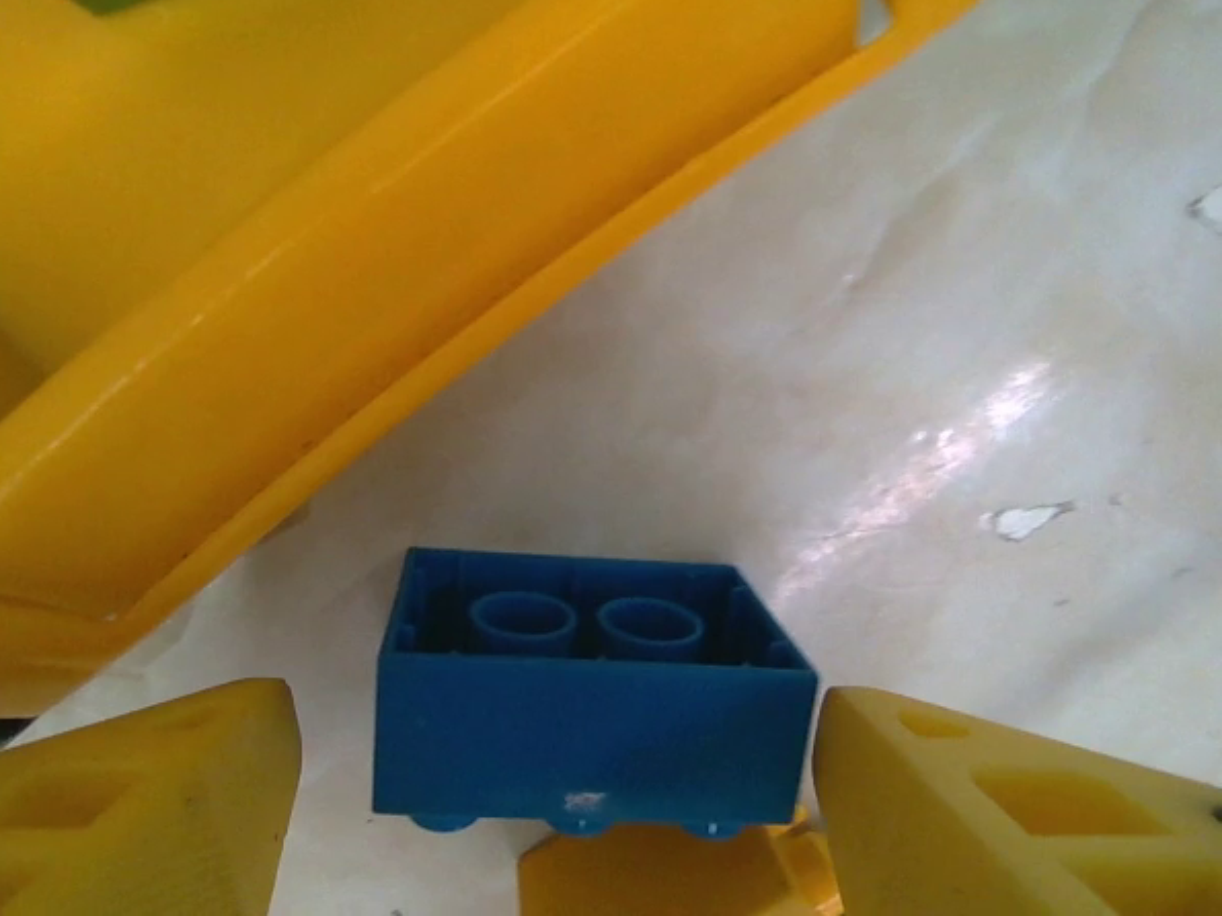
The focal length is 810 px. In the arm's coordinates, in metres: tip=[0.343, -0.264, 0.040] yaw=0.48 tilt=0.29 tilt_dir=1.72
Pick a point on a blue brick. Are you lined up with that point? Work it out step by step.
Blue brick: pixel (596, 701)
Spot straight below the gripper: (558, 724)
Offset right in the image: about 0.004 m
Offset up in the image: about 0.007 m
Image right, in the arm's axes = (cos(yaw), sin(yaw)) = (cos(0.48), sin(0.48)) = (0.887, 0.462)
Image up, in the arm's axes = (-sin(yaw), cos(yaw)) = (-0.462, 0.887)
Move = offset right * image right + offset up * image up = 0.004 * (0.887, 0.462) + 0.007 * (-0.462, 0.887) = (0.000, 0.008) m
New position = tip + move = (0.343, -0.264) + (0.000, 0.008) = (0.343, -0.256) m
Distance to move = sqrt(0.000^2 + 0.008^2) = 0.008 m
Lined up (within 0.02 m)? 0.008 < 0.02, so yes
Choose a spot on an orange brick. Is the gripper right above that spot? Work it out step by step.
Orange brick: pixel (658, 882)
Spot straight below the gripper: (558, 724)
Offset right in the image: about 0.013 m
Offset up in the image: about -0.026 m
Image right, in the arm's axes = (cos(yaw), sin(yaw)) = (cos(0.48), sin(0.48)) = (0.887, 0.462)
Image up, in the arm's axes = (-sin(yaw), cos(yaw)) = (-0.462, 0.887)
Move = offset right * image right + offset up * image up = 0.013 * (0.887, 0.462) + (-0.026) * (-0.462, 0.887) = (0.024, -0.017) m
New position = tip + move = (0.343, -0.264) + (0.024, -0.017) = (0.367, -0.281) m
Distance to move = sqrt(0.024^2 + (-0.017)^2) = 0.029 m
Lined up (within 0.02 m)? 0.029 >= 0.02, so no
